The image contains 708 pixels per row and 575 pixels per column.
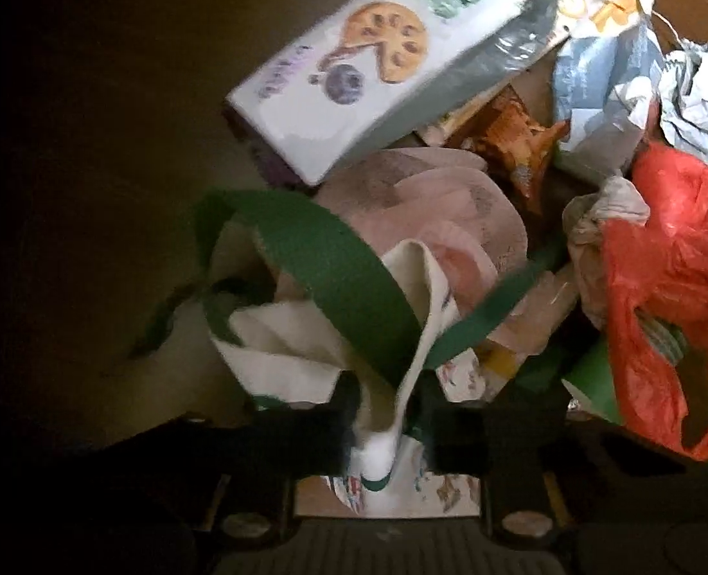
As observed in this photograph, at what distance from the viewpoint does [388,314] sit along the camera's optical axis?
5.21 inches

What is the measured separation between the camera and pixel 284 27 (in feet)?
0.752

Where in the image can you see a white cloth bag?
(290,348)

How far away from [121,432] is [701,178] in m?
0.370

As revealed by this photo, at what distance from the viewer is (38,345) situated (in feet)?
0.818

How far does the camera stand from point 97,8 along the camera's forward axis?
0.704ft

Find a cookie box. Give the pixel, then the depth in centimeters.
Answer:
[380,40], 19.0 centimeters

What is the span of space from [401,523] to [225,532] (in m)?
0.024

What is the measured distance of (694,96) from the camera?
220 millimetres

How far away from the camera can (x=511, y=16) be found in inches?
7.58

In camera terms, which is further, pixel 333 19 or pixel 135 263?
pixel 135 263

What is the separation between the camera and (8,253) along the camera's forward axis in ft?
0.776

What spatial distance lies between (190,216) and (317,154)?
3.41 inches

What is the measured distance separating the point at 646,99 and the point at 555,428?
18.8 cm

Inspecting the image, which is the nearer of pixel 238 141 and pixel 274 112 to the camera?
pixel 274 112

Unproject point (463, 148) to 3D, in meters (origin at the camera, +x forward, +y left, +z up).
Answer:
(0.241, -0.057, 0.073)

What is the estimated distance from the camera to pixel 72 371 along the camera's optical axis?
25.4cm

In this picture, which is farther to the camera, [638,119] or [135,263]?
[135,263]

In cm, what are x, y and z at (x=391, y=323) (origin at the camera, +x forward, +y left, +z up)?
(13.2, -1.0, -1.0)
